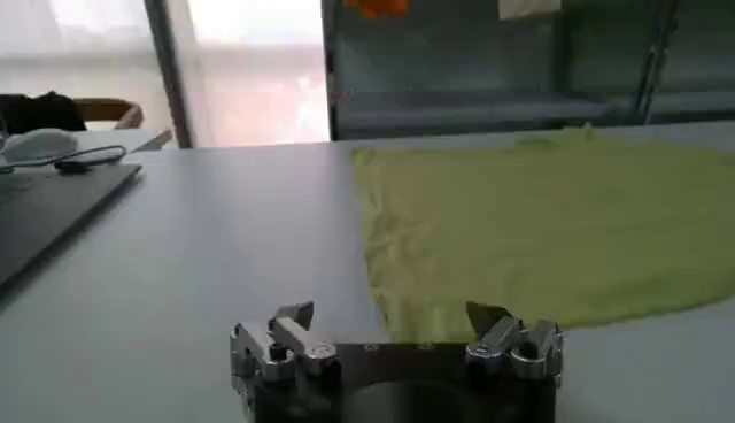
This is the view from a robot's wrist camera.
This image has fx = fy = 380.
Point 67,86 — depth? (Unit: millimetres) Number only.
1658
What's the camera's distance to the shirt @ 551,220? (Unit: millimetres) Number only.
367
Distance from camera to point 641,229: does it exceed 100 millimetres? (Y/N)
Y
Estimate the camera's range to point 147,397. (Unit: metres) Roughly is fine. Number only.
0.20
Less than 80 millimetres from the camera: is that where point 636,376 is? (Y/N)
N
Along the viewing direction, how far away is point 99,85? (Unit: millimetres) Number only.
1665
